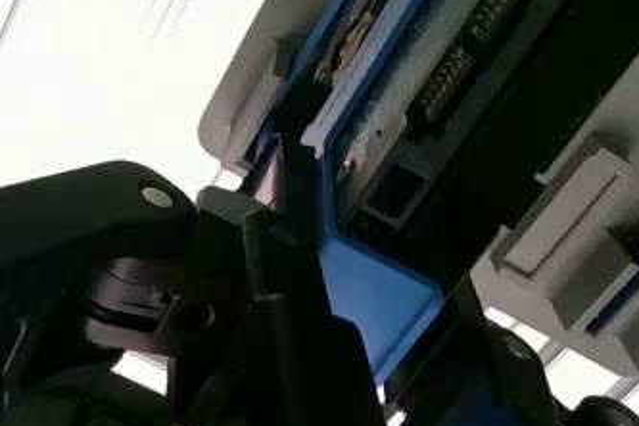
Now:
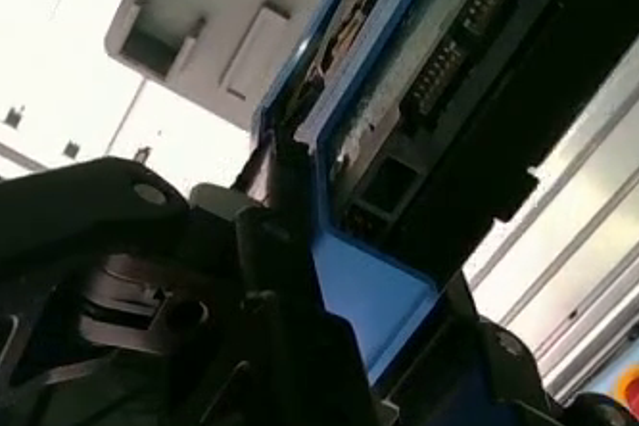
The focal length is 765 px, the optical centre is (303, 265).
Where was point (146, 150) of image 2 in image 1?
hidden
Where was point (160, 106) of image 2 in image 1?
hidden
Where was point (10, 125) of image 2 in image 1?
hidden
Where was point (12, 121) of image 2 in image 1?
hidden
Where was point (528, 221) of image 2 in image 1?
out of view
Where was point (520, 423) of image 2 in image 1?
on the gripper
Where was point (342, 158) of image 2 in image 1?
moved
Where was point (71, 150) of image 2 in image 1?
hidden
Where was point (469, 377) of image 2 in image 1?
on the gripper
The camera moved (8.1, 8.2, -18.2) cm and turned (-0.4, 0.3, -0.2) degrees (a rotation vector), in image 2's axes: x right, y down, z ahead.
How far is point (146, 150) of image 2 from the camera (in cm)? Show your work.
Same point in image 1: hidden, so can't triangulate
Depth ≈ 48.9 cm
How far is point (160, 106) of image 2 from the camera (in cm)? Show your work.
Same point in image 1: hidden, so can't triangulate
Depth ≈ 47.5 cm
